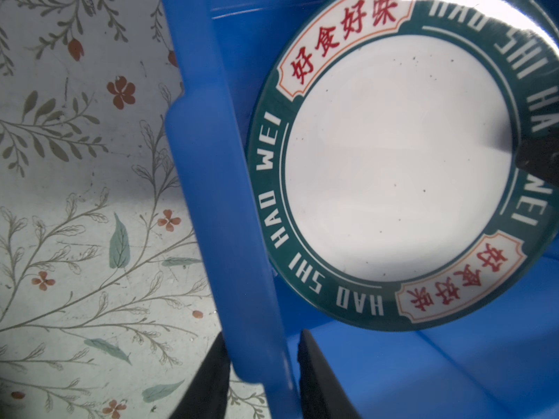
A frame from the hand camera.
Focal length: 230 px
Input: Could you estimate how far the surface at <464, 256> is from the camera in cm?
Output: 17.3 centimeters.
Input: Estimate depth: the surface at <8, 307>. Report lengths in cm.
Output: 14.1 centimeters.
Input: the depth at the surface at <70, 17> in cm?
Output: 12.7 centimeters.
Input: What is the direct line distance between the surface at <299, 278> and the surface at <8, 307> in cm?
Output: 19.1 centimeters.
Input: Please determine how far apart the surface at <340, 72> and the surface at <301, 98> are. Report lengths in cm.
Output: 2.8 centimeters.
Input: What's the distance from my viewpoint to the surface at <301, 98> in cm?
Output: 14.0 centimeters.
